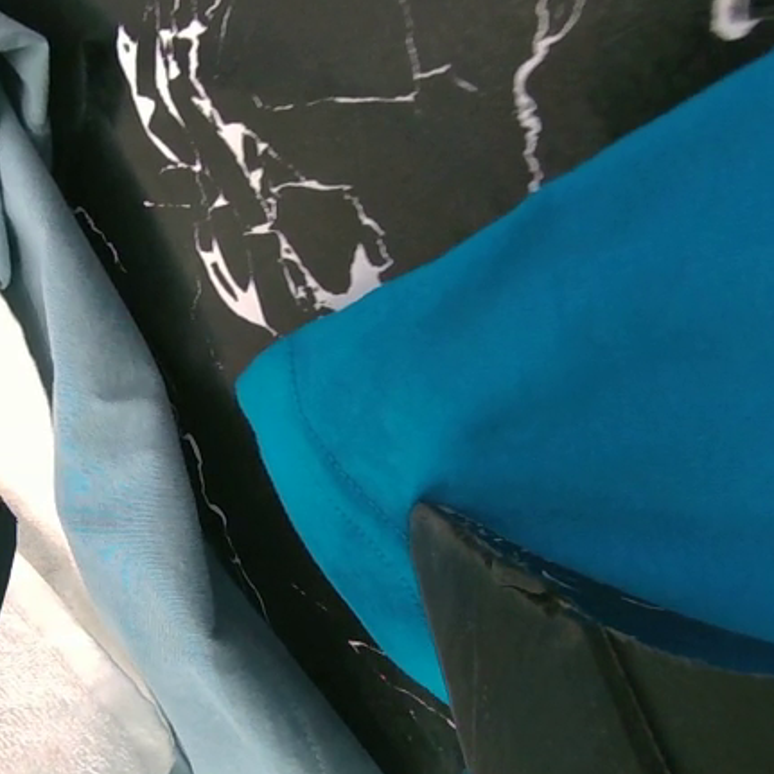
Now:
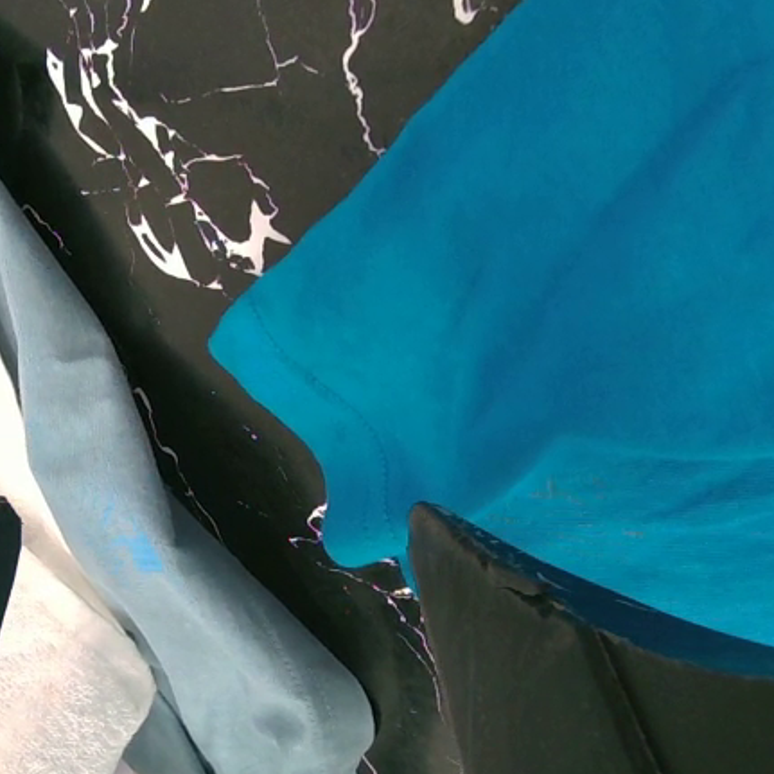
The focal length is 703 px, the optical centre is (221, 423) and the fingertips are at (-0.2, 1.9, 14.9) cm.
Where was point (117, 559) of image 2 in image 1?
[146, 635]
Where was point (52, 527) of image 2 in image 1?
[77, 576]
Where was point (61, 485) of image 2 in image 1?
[90, 540]
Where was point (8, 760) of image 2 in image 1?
out of view
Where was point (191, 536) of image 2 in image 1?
[232, 616]
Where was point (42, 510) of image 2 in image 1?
[67, 557]
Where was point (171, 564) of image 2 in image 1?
[206, 658]
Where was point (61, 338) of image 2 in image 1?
[105, 371]
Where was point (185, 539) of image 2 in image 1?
[226, 624]
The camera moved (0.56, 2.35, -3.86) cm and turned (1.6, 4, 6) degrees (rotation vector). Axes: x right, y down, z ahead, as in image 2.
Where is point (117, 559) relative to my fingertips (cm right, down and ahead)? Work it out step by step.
Match in image 1: (146, 635)
Lens distortion: small
Corrected for the turn = (146, 635) rotated by (-1.6, -4, -6) degrees = (119, 668)
Parallax in y = 668 - 559 = 109 px
Pixels from centre = 668 - 423 = 245 px
Depth = (focal length · move down - pixels from centre · move ahead) / parallax = (703 · 2.35 - 245 · (-3.86)) / 109 = (1652.05 - (-945.7)) / 109 = 2597.75 / 109 = 23.8 cm
Right of the camera = (x - centre x) · depth / focal length = (117 - 221) · 23.8 / 703 = -3.5 cm
Down from the camera = (y - centre y) · depth / focal length = (559 - 423) · 23.8 / 703 = 4.6 cm
Offset = (right, down, depth) - fingertips = (-3.5, 4.6, 23.8) - (-0.2, 1.9, 14.9) = (-3.3, 2.7, 8.9) cm
If I closed now, would that point be between the fingertips? no
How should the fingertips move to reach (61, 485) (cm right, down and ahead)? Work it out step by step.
Match in image 1: (90, 540)
Lens distortion: small
Corrected for the turn = (90, 540) rotated by (-1.6, -4, -6) degrees = (52, 578)
Parallax in y = 578 - 485 = 93 px
Pixels from centre = 578 - 423 = 155 px
Depth = (focal length · move down - pixels from centre · move ahead) / parallax = (703 · 2.35 - 155 · (-3.86)) / 93 = (1652.05 - (-598.3)) / 93 = 2250.35 / 93 = 24.2 cm
Right of the camera = (x - centre x) · depth / focal length = (61 - 221) · 24.2 / 703 = -5.5 cm
Down from the camera = (y - centre y) · depth / focal length = (485 - 423) · 24.2 / 703 = 2.1 cm
Offset = (right, down, depth) - fingertips = (-5.5, 2.1, 24.2) - (-0.2, 1.9, 14.9) = (-5.3, 0.2, 9.3) cm
If I closed now, would that point be between the fingertips? no
